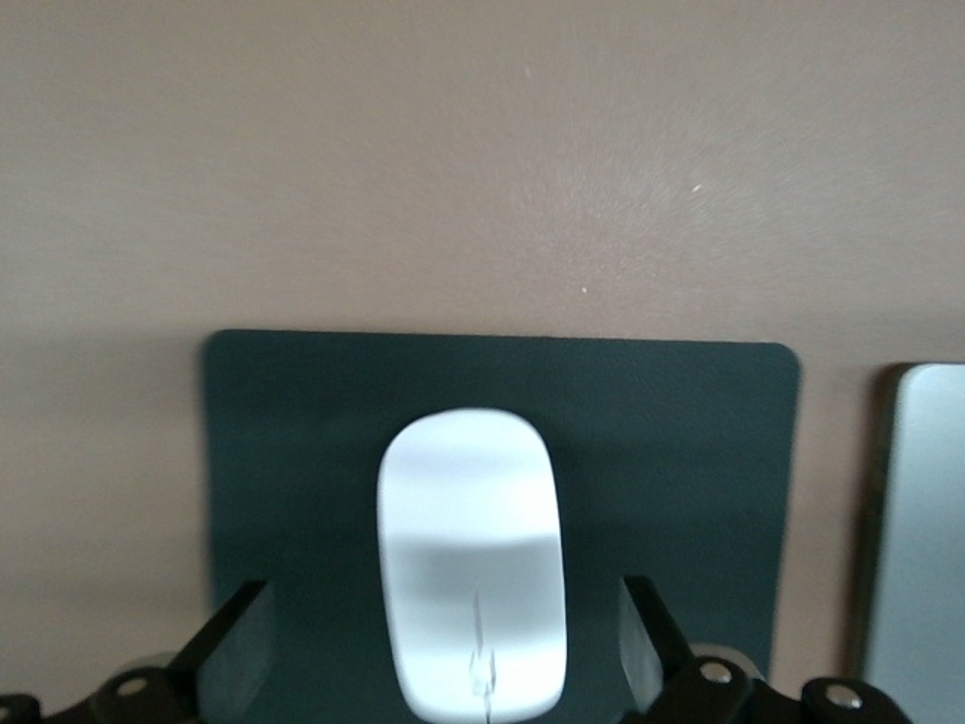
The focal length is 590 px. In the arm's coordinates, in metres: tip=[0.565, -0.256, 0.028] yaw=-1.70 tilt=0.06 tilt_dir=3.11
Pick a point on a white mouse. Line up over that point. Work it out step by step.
White mouse: at (471, 554)
Where the gripper would land: (454, 549)
Error right in the picture ≈ 0.005 m
Error up in the picture ≈ -0.001 m
Picture right, in the arm's axes = (cos(yaw), sin(yaw)) = (cos(-1.70), sin(-1.70)) = (-0.129, -0.992)
Picture up, in the arm's axes = (-sin(yaw), cos(yaw)) = (0.992, -0.129)
Move = error right · picture right + error up · picture up = 0.005 · (-0.129, -0.992) + (-0.001) · (0.992, -0.129) = (-0.002, -0.005) m
Goal = tip + move = (0.565, -0.256) + (-0.002, -0.005) = (0.563, -0.261) m
Length of the move = √((-0.002)² + (-0.005)²) = 0.005 m
Already lined up (within 0.02 m)? 0.005 < 0.02, so yes
